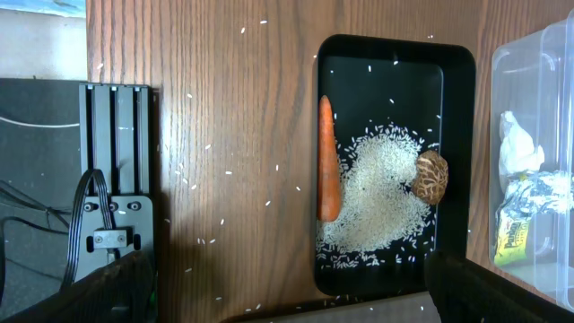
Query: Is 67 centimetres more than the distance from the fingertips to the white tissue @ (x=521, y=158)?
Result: yes
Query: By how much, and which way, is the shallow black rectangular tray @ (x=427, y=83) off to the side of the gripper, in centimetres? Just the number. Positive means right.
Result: +16.7
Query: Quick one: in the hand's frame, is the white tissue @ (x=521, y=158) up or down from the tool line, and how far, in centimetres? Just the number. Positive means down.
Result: +8.3
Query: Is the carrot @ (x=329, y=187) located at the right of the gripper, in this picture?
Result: yes
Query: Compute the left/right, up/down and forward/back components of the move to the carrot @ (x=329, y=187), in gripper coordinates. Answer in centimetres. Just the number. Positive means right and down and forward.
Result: +4.3, +8.7, +19.5
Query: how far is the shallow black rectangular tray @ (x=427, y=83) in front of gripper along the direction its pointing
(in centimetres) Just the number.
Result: 28.7
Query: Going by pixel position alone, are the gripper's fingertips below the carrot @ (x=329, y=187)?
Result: yes
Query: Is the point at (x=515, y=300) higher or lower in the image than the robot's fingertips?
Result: lower
